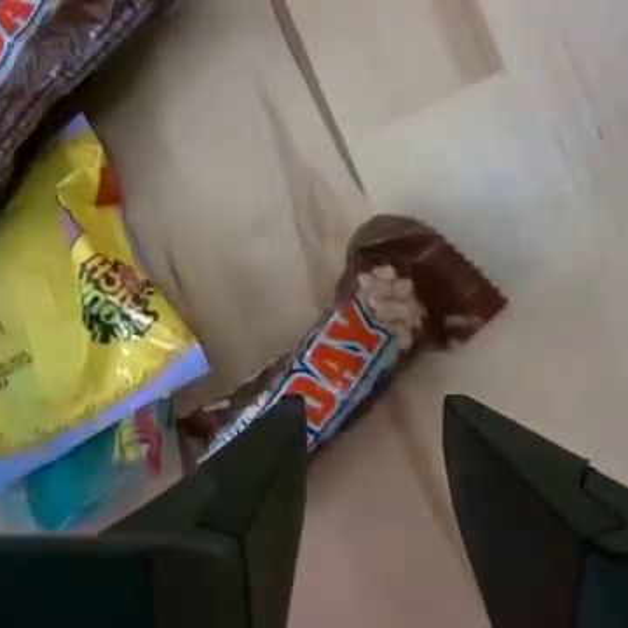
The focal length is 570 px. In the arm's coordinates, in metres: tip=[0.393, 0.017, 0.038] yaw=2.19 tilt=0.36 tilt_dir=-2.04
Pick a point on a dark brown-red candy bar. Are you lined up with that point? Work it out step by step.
Dark brown-red candy bar: pixel (416, 299)
Going straight down, the gripper lands at: (385, 399)
Error right in the picture ≈ 0.006 m
Error up in the picture ≈ 0.023 m
Picture right, in the arm's axes = (cos(yaw), sin(yaw)) = (cos(2.19), sin(2.19)) = (-0.580, 0.814)
Picture up, in the arm's axes = (-sin(yaw), cos(yaw)) = (-0.814, -0.580)
Move = error right * picture right + error up * picture up = 0.006 * (-0.580, 0.814) + 0.023 * (-0.814, -0.580) = (-0.022, -0.008) m
New position = tip + move = (0.393, 0.017) + (-0.022, -0.008) = (0.371, 0.009) m
Length of the move = sqrt((-0.022)^2 + (-0.008)^2) = 0.023 m
Lined up (within 0.02 m)? 0.023 >= 0.02, so no
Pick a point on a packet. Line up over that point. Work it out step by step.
Packet: pixel (60, 342)
Going straight down, the gripper lands at: (385, 399)
Error right in the picture ≈ -0.085 m
Error up in the picture ≈ 0.012 m
Picture right, in the arm's axes = (cos(yaw), sin(yaw)) = (cos(2.19), sin(2.19)) = (-0.580, 0.814)
Picture up, in the arm's axes = (-sin(yaw), cos(yaw)) = (-0.814, -0.580)
Move = error right * picture right + error up * picture up = -0.085 * (-0.580, 0.814) + 0.012 * (-0.814, -0.580) = (0.040, -0.076) m
New position = tip + move = (0.393, 0.017) + (0.040, -0.076) = (0.433, -0.059) m
Length of the move = sqrt(0.040^2 + (-0.076)^2) = 0.086 m
Lined up to begin with (within 0.02 m)? 0.086 >= 0.02, so no
